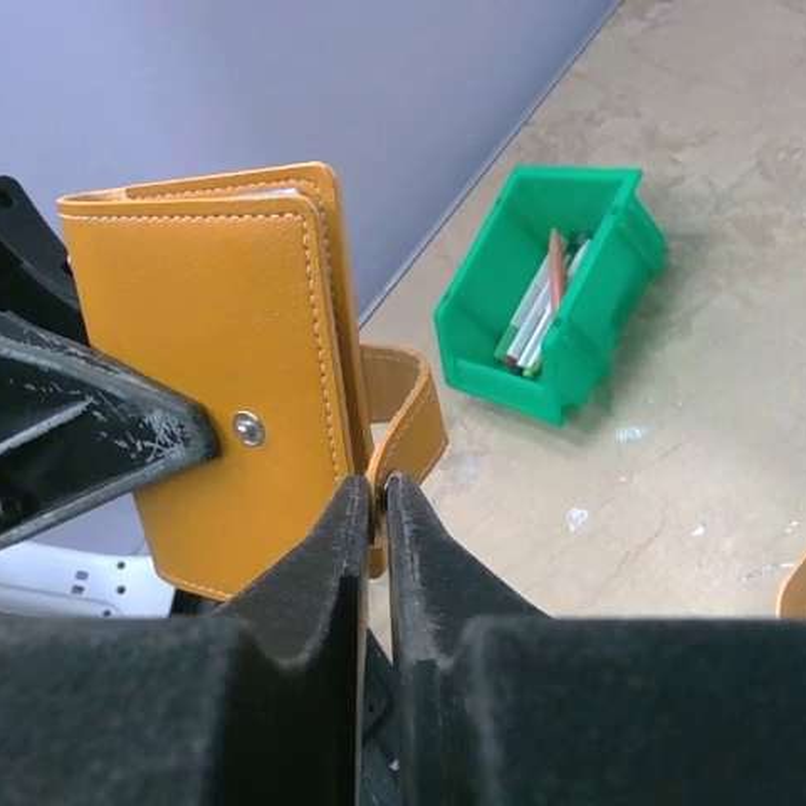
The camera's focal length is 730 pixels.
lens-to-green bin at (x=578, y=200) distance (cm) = 55
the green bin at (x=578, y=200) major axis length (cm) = 19
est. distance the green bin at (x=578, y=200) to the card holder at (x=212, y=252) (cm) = 46
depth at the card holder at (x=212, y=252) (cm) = 15
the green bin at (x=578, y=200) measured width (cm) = 13
